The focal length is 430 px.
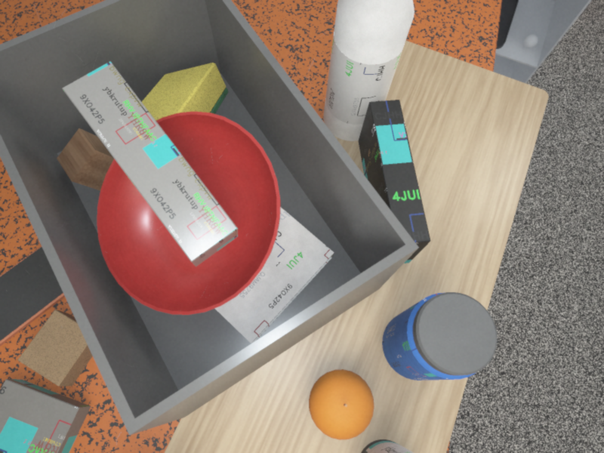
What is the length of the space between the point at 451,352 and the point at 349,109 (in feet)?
0.99

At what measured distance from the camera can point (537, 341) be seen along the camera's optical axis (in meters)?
1.39

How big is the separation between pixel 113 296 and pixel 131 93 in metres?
0.20

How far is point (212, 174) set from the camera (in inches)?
17.75

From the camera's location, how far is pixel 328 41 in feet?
2.12

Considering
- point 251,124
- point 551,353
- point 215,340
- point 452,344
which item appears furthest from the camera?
point 551,353

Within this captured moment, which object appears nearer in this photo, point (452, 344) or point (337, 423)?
point (452, 344)

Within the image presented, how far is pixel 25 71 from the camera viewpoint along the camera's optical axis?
0.45 m

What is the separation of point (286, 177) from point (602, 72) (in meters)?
1.84

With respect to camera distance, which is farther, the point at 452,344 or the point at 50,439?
the point at 50,439

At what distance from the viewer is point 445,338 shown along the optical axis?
1.200ft

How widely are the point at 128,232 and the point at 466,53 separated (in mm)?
539

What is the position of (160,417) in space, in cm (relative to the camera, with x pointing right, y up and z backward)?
(-10.6, -14.4, -32.5)

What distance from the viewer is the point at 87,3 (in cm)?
65.9

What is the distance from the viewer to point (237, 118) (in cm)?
59.1

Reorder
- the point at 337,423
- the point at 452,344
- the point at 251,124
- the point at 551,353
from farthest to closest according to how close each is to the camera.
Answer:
the point at 551,353, the point at 251,124, the point at 337,423, the point at 452,344

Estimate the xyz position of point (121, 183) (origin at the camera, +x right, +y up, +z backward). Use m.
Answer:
(-0.187, 0.045, -0.446)

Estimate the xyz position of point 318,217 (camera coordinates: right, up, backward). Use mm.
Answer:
(21, 12, -544)

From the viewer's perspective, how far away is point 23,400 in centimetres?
44.1

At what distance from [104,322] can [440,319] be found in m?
0.28

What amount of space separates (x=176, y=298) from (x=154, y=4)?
315 mm

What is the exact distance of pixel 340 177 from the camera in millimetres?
409

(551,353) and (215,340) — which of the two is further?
(551,353)
